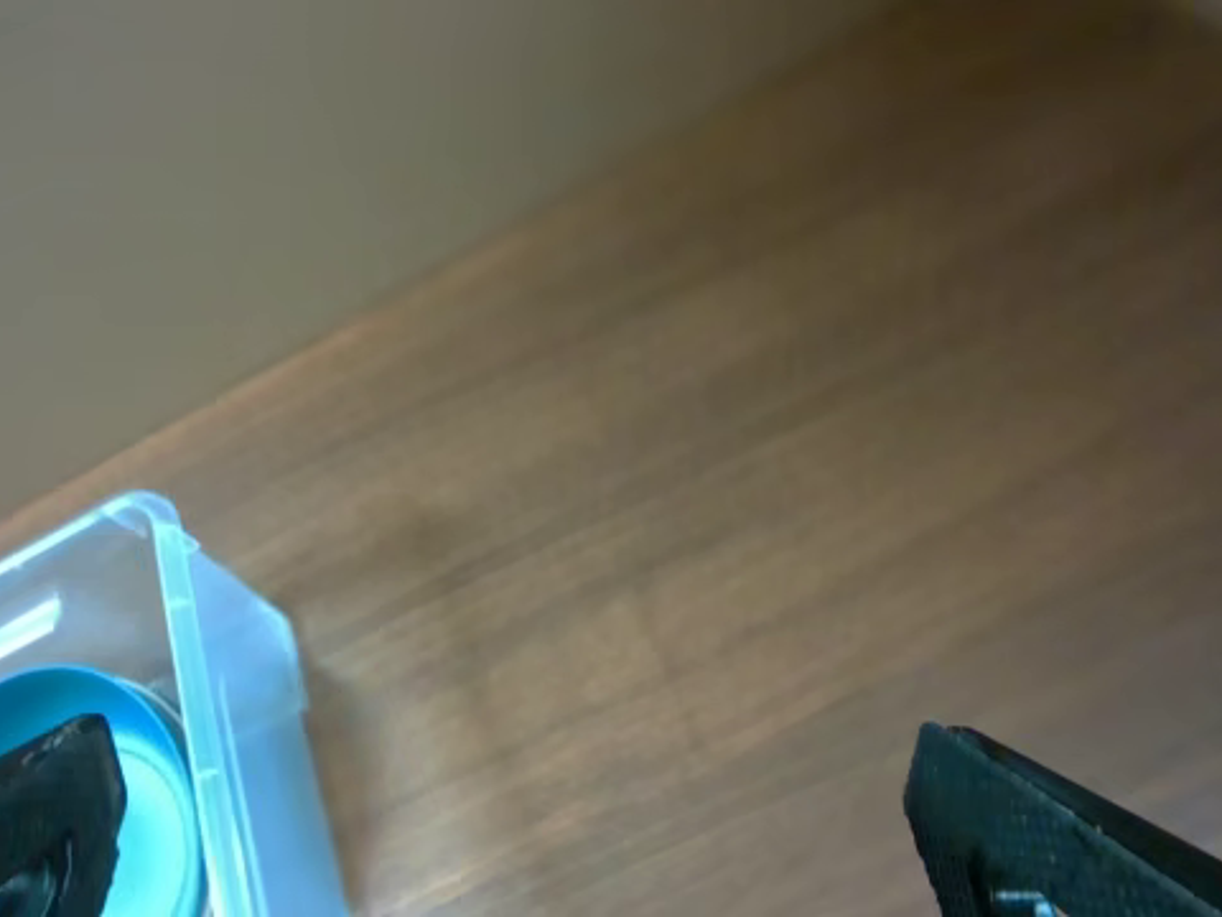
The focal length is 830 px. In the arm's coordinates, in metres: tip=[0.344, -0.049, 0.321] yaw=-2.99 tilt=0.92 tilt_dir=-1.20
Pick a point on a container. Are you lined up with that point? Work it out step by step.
Container: at (110, 599)
Spot straight below the gripper: (730, 843)
Offset right in the picture: about -0.318 m
Offset up in the picture: about 0.118 m
Picture right, in the arm's axes = (cos(yaw), sin(yaw)) = (cos(-2.99), sin(-2.99)) = (-0.989, -0.151)
Picture up, in the arm's axes = (-sin(yaw), cos(yaw)) = (0.151, -0.989)
Move = offset right * picture right + offset up * picture up = -0.318 * (-0.989, -0.151) + 0.118 * (0.151, -0.989) = (0.332, -0.069) m
Goal = tip + move = (0.344, -0.049) + (0.332, -0.069) = (0.676, -0.118) m
Length of the move = sqrt(0.332^2 + (-0.069)^2) = 0.339 m
Lined up (within 0.02 m)? 0.339 >= 0.02, so no
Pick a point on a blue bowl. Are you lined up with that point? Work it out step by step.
Blue bowl: at (47, 696)
Spot straight below the gripper: (730, 843)
Offset right in the picture: about -0.344 m
Offset up in the picture: about 0.068 m
Picture right, in the arm's axes = (cos(yaw), sin(yaw)) = (cos(-2.99), sin(-2.99)) = (-0.989, -0.151)
Picture up, in the arm's axes = (-sin(yaw), cos(yaw)) = (0.151, -0.989)
Move = offset right * picture right + offset up * picture up = -0.344 * (-0.989, -0.151) + 0.068 * (0.151, -0.989) = (0.350, -0.015) m
Goal = tip + move = (0.344, -0.049) + (0.350, -0.015) = (0.694, -0.064) m
Length of the move = sqrt(0.350^2 + (-0.015)^2) = 0.350 m
Lined up (within 0.02 m)? 0.350 >= 0.02, so no
